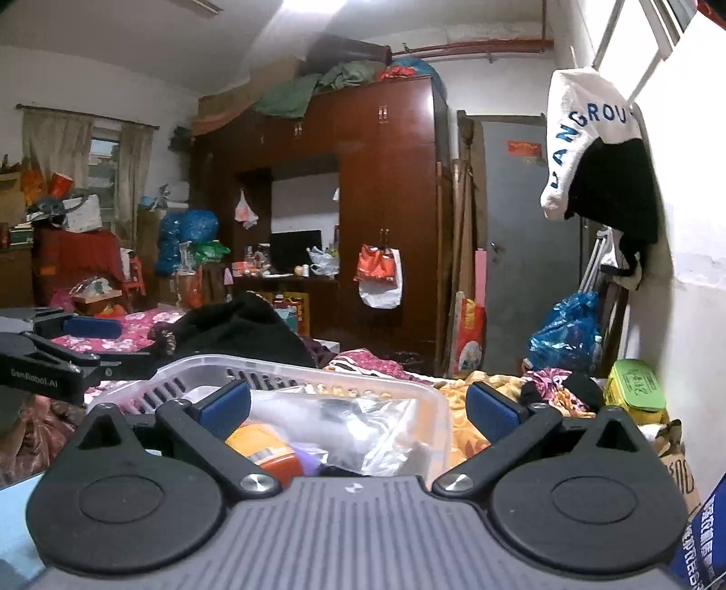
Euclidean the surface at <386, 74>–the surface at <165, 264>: 268 cm.
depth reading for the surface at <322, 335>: 282 cm.
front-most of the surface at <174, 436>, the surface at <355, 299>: The surface at <174, 436>.
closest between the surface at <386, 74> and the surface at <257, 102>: The surface at <386, 74>.
